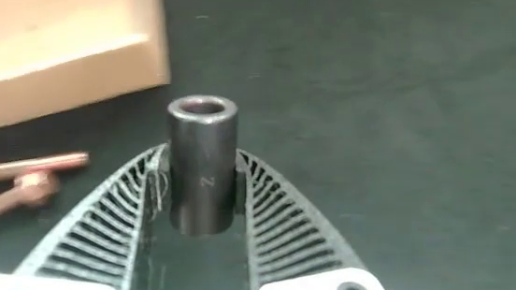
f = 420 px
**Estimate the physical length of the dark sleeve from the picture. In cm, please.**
approx. 4.0 cm

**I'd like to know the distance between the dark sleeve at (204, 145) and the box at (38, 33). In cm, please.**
approx. 26.4 cm

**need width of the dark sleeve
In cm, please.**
approx. 1.8 cm

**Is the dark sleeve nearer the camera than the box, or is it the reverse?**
the dark sleeve

